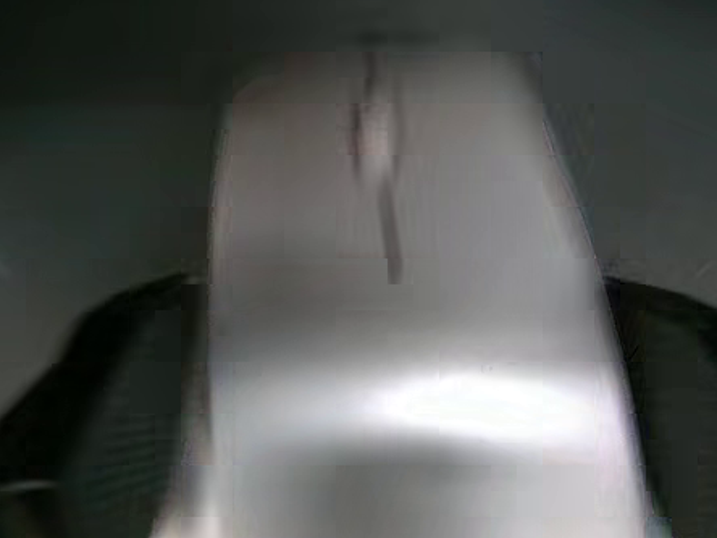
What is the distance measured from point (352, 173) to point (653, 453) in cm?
5.7

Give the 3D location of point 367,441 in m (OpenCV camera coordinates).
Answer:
(0.001, 0.021, 0.079)

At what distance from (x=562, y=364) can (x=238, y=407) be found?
0.136 ft

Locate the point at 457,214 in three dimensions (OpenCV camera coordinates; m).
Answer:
(0.014, -0.008, 0.093)

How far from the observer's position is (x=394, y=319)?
8.5 cm

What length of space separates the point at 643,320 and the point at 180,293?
65 mm

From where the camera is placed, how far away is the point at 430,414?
0.080 meters

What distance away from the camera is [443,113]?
0.339 feet

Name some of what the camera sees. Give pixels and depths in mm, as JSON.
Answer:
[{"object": "mouse", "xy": [409, 364], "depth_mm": 82}]

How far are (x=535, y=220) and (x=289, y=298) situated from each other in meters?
0.037

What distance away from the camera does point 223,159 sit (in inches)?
3.99

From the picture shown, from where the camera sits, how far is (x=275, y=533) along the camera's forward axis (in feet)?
0.258

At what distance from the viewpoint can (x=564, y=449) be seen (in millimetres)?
78

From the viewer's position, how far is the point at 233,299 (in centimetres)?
8.6

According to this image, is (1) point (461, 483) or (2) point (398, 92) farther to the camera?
(2) point (398, 92)

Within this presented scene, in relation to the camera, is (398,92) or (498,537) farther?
(398,92)

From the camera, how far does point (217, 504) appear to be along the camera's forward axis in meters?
0.080
